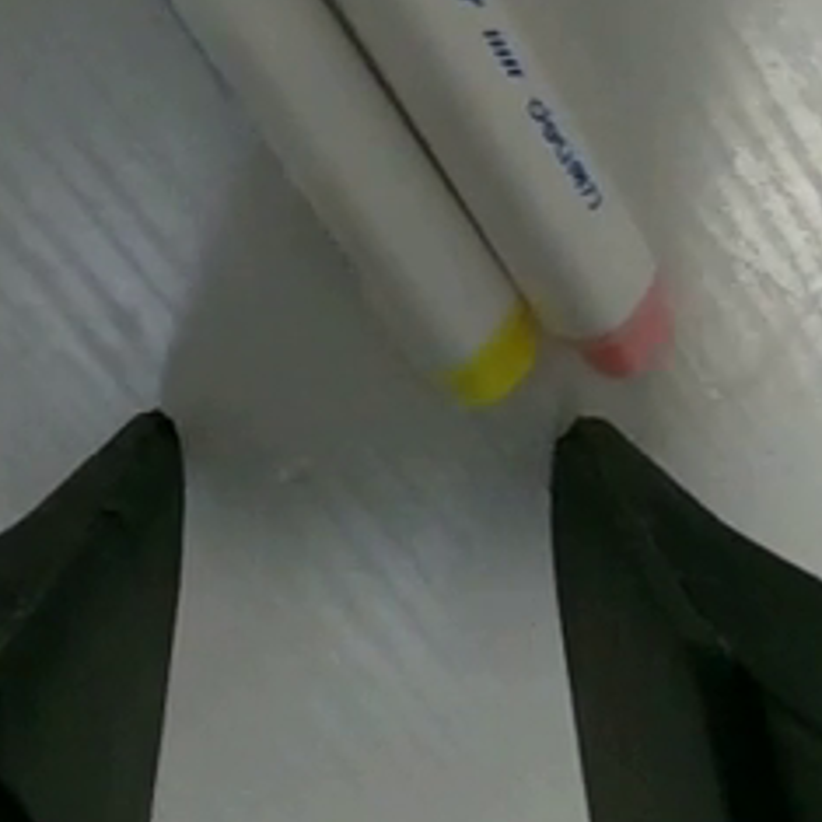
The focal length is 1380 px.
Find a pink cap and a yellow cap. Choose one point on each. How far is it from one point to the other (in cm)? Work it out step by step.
Pink cap: pixel (634, 344), depth: about 14.0 cm
Yellow cap: pixel (501, 362), depth: about 14.0 cm
Gap across the image: about 1.4 cm
Depth gap = 14.0 - 14.0 = 0.0 cm
Total distance = sqrt(gap across the image^2 + depth gap^2) = sqrt(1.4^2 + 0.0^2) = 1.4 cm
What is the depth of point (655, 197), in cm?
13.9
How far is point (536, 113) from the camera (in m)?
0.133
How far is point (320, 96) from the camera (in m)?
0.134
